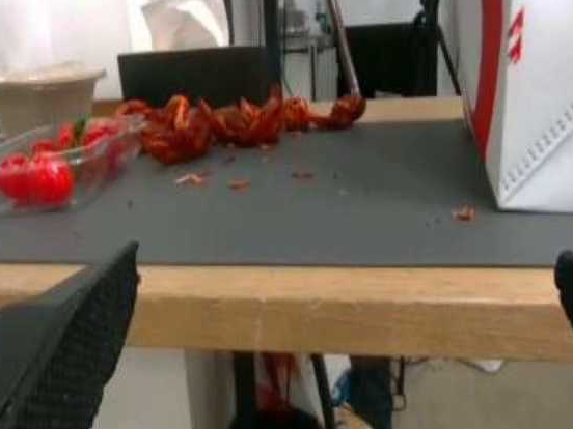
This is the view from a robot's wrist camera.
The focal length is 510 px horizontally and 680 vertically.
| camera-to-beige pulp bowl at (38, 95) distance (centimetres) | 59 |
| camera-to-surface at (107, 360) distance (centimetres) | 10 |
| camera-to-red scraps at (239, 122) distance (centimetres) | 55 |
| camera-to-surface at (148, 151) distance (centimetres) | 50 |
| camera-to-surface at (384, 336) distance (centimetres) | 23 |
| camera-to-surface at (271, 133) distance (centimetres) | 55 |
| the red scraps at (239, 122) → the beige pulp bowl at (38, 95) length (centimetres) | 24 |
